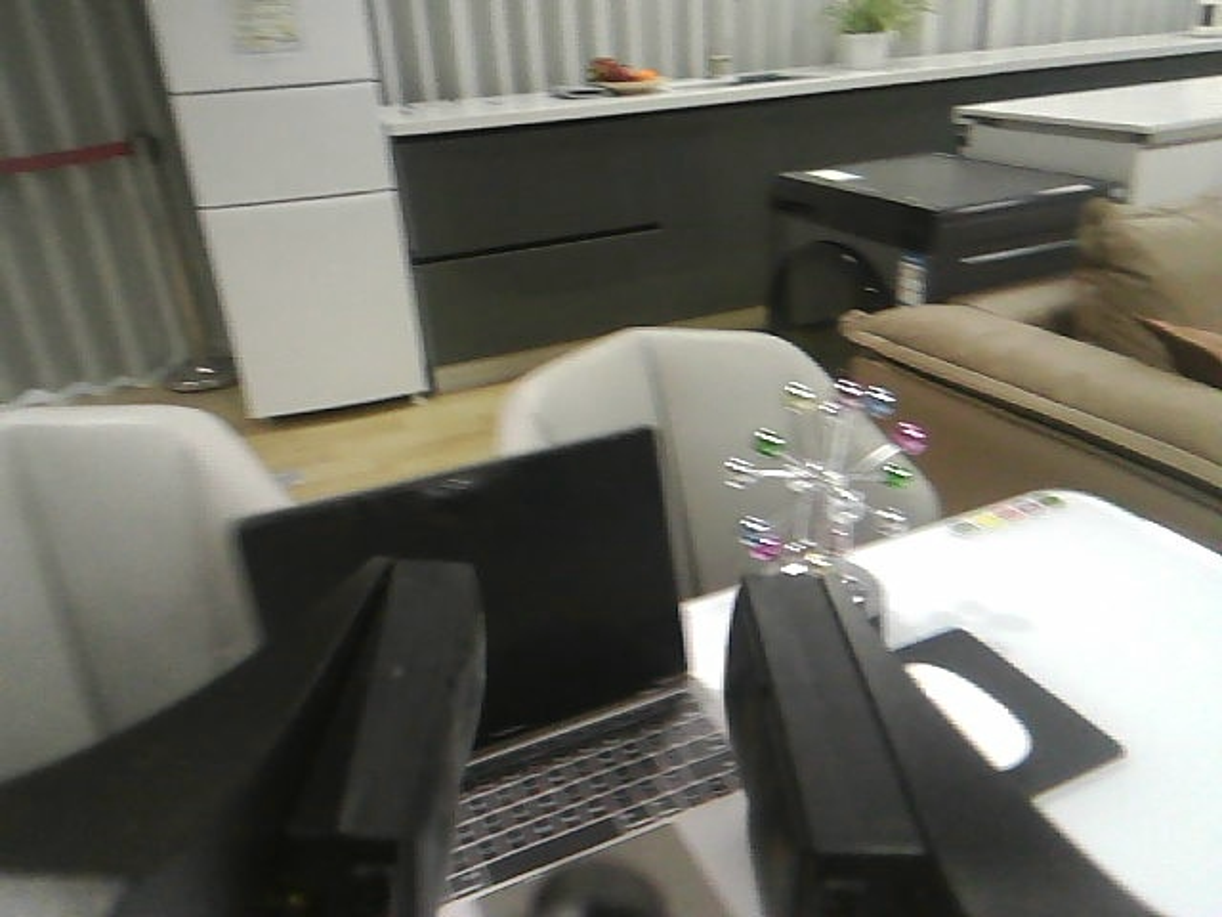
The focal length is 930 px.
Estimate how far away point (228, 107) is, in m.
2.85
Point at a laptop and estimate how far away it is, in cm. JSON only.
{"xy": [600, 746], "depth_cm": 67.3}
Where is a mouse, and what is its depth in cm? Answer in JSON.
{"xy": [974, 711], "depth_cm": 66.7}
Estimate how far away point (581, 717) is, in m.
0.70
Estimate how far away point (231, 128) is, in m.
2.87
